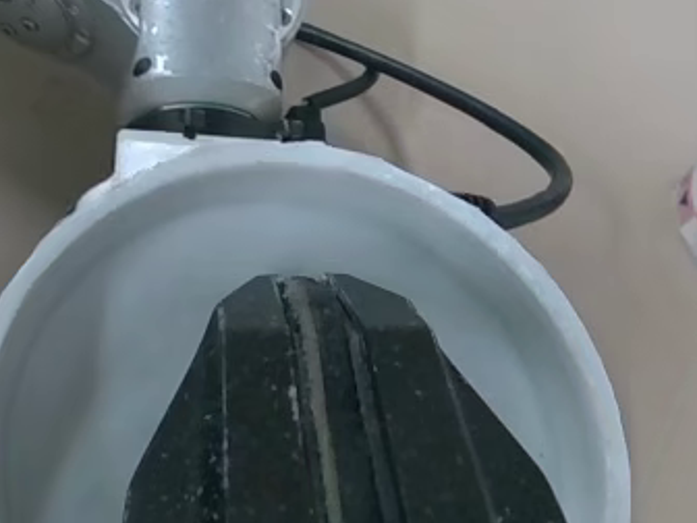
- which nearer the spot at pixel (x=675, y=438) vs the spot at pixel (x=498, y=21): The spot at pixel (x=675, y=438).
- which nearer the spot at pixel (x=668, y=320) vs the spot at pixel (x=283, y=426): The spot at pixel (x=283, y=426).
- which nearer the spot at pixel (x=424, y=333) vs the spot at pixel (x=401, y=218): The spot at pixel (x=424, y=333).
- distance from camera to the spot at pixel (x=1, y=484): 3 inches.
